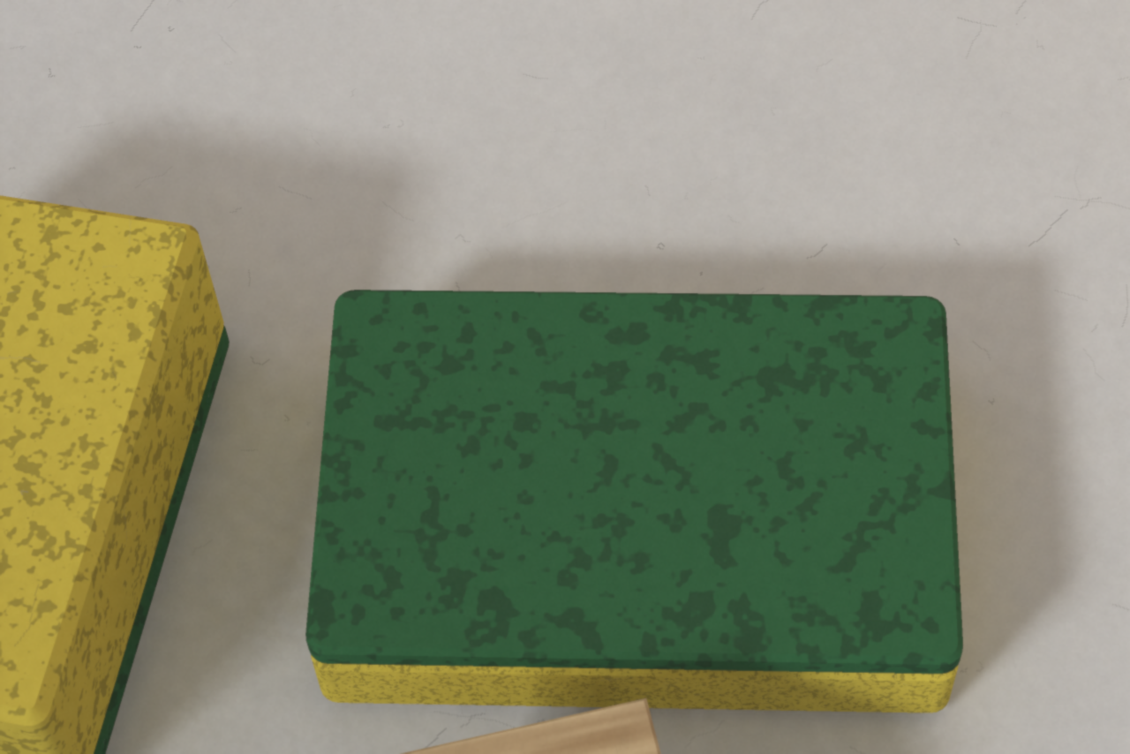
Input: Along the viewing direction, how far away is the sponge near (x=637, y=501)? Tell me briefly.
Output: Approximately 431 millimeters.
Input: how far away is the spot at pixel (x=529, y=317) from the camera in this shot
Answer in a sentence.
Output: It's about 449 millimeters away.
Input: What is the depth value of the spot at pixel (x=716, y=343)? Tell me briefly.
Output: Depth: 445 millimeters.
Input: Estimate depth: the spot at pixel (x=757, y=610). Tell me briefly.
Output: Estimated at 420 millimeters.
